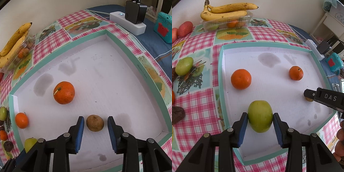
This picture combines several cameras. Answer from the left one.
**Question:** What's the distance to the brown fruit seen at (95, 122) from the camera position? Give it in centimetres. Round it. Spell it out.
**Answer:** Eleven centimetres.

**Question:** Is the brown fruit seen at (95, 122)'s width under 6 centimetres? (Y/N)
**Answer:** Y.

